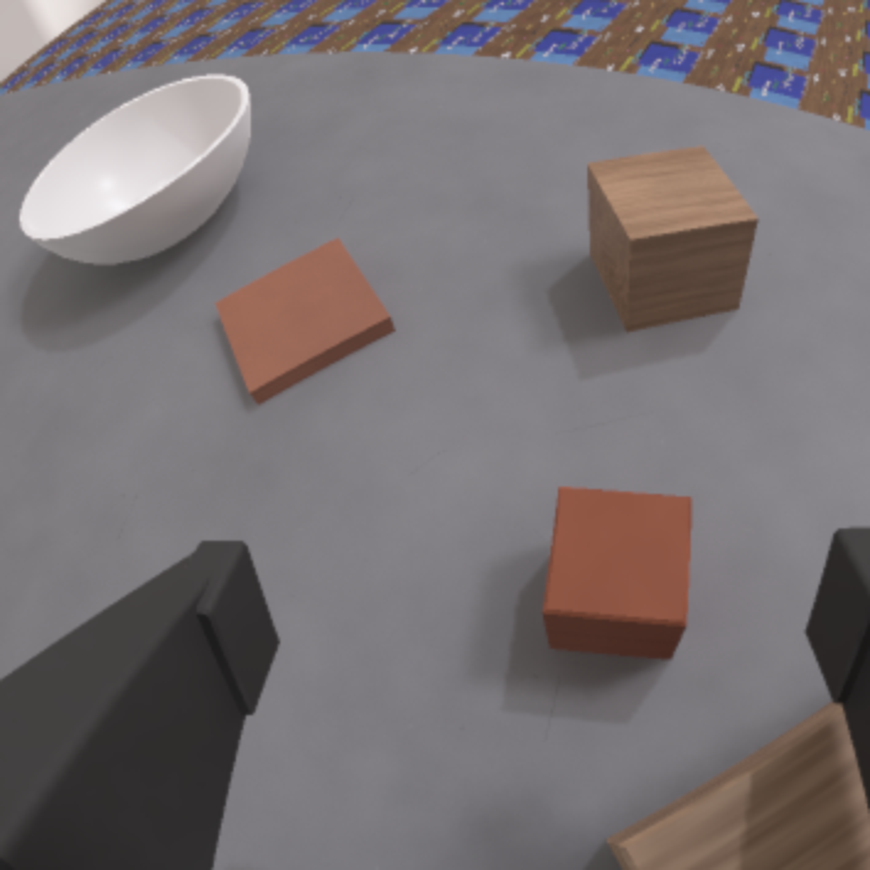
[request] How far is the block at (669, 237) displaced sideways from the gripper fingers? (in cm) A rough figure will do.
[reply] right: 4 cm
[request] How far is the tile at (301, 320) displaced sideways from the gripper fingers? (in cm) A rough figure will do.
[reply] left: 8 cm
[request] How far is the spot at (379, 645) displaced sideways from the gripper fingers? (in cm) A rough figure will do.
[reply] left: 4 cm
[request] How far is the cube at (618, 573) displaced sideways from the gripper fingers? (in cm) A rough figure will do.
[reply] right: 2 cm
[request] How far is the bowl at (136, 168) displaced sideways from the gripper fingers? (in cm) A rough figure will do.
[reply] left: 21 cm
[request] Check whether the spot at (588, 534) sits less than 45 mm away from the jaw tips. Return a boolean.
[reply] false
